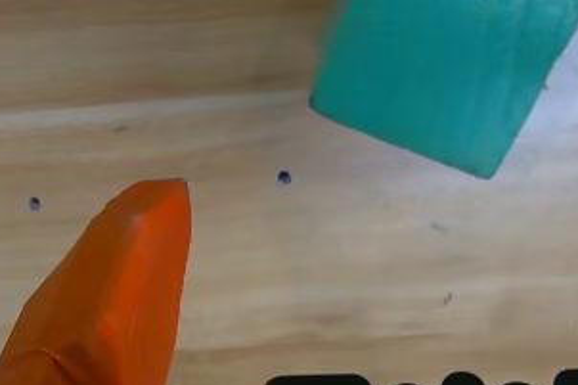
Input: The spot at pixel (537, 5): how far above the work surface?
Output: around 4.0 cm
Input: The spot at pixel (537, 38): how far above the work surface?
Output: around 4.0 cm
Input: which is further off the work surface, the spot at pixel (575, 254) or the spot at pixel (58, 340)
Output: the spot at pixel (58, 340)
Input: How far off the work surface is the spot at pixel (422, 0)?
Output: around 4.0 cm
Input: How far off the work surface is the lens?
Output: around 17.5 cm
